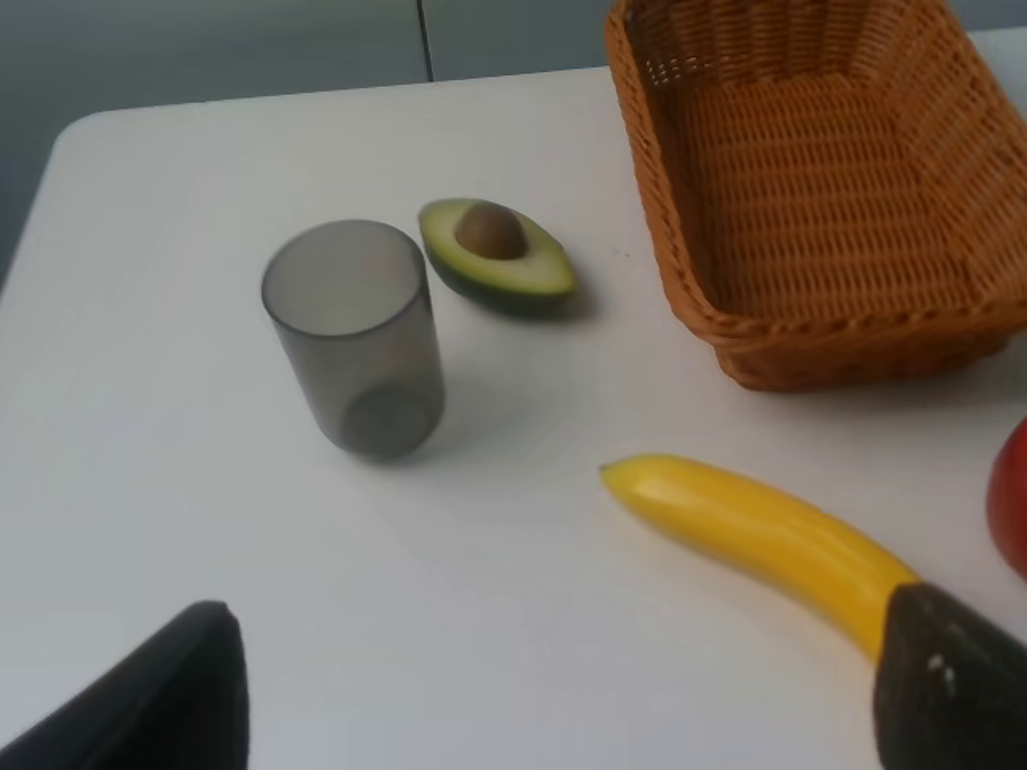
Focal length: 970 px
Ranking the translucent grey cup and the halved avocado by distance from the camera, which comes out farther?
The halved avocado is the more distant one.

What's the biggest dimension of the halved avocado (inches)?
My estimate is 4 inches.

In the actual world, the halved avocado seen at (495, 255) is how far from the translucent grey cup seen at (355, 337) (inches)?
5 inches

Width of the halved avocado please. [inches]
Around 2 inches, I'd say.

